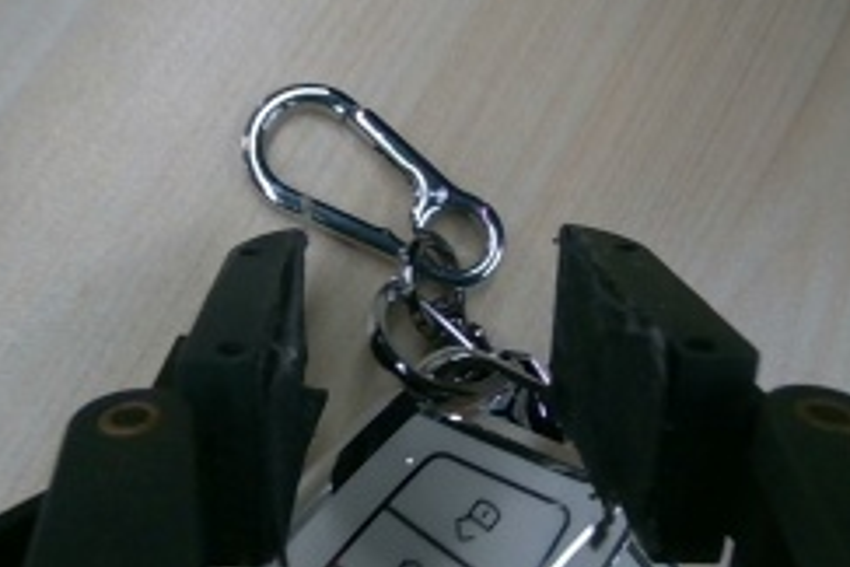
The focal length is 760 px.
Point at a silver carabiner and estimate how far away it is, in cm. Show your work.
Pixel: (438, 197)
Edge pixels: (250, 120), (500, 245)
Size in pixels = sqrt((500 - 250)**2 + (245 - 120)**2) = 280 px
True size ~ 4.6 cm
Depth = focal length * true size / size in pixels = 760 * 4.6 / 280 = 12.5 cm
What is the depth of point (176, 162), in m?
0.124
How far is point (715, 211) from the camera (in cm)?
13.8
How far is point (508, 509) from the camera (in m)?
0.100
